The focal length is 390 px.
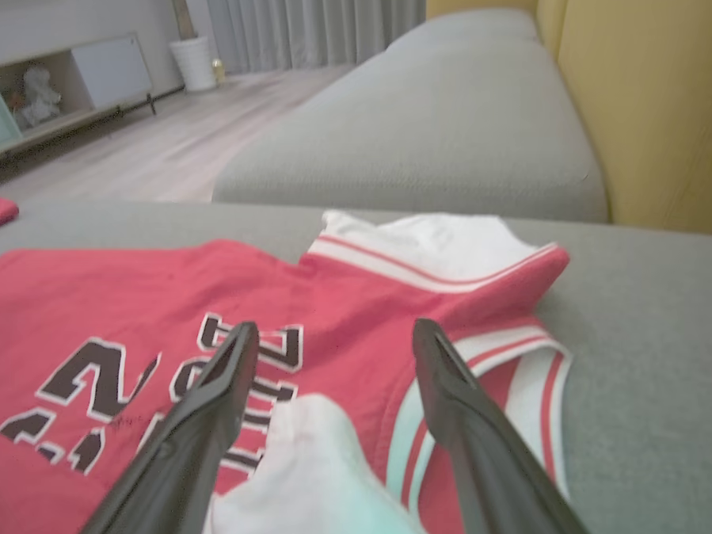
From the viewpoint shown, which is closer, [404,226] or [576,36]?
[404,226]

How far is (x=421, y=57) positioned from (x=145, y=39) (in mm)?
2861

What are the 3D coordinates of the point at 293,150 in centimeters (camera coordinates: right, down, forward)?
(-9.5, -17.5, 59.9)

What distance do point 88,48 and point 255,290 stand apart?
272.9 cm

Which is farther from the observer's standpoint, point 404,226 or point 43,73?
point 43,73

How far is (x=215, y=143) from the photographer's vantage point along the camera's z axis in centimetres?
195.9

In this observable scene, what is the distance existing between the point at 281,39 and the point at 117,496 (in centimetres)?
421.3

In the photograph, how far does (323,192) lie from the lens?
542 millimetres

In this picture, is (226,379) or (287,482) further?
(287,482)

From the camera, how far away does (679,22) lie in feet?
1.298

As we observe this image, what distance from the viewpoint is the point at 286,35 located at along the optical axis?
3.630 metres

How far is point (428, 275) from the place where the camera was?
0.240 meters

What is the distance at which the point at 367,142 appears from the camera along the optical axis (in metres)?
0.577

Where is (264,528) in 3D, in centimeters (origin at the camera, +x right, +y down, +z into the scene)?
(-2.8, 7.9, 10.9)

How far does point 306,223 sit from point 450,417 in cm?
28.9

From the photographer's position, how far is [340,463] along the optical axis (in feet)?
0.383

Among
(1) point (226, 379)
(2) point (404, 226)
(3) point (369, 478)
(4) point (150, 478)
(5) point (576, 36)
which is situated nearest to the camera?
(4) point (150, 478)

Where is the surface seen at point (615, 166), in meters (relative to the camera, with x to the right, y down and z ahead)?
(0.325, -0.125, 0.516)

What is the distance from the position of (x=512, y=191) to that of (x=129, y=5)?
3482 mm

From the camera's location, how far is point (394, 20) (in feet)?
10.980

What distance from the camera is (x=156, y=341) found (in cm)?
21.5

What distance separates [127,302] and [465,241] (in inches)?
9.17

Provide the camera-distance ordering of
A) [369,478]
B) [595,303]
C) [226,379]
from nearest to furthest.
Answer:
[226,379], [369,478], [595,303]
